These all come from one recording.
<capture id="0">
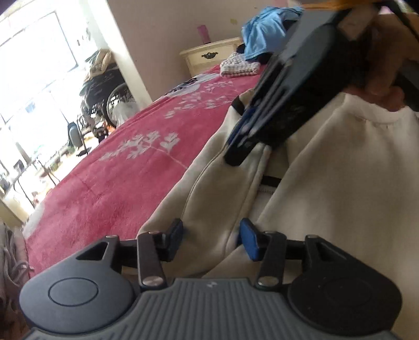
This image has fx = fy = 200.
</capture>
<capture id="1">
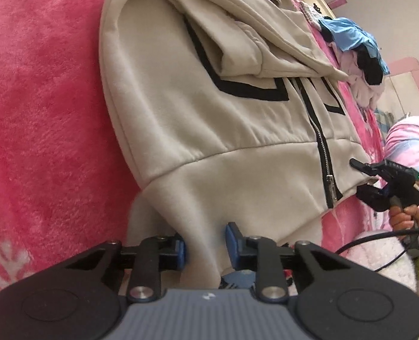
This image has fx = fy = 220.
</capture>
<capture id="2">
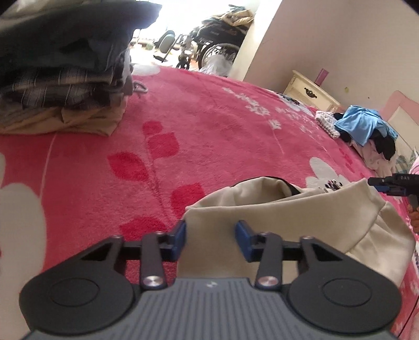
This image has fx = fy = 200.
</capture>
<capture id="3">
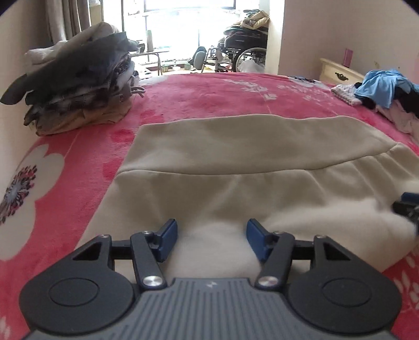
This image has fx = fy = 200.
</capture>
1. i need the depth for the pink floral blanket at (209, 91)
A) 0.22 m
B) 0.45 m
B)
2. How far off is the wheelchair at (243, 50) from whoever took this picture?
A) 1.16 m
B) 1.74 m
B)
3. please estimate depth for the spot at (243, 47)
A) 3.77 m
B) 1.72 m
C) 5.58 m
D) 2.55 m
B)
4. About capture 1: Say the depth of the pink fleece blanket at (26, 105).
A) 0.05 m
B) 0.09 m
B)
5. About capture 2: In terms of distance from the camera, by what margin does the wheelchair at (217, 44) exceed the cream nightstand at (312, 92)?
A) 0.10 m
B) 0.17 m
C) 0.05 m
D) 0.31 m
D)
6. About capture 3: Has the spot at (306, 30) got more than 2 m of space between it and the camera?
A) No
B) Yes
A)
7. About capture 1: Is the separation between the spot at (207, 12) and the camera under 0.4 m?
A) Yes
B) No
A)
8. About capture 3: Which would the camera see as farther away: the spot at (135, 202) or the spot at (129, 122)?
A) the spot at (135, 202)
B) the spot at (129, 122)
B)
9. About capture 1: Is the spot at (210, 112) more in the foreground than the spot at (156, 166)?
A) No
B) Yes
A)
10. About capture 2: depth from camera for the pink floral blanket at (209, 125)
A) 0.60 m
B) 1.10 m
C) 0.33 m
C)
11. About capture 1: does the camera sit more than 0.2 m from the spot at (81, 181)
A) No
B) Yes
A)
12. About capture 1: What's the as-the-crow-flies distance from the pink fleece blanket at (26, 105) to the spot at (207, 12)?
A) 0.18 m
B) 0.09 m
A)
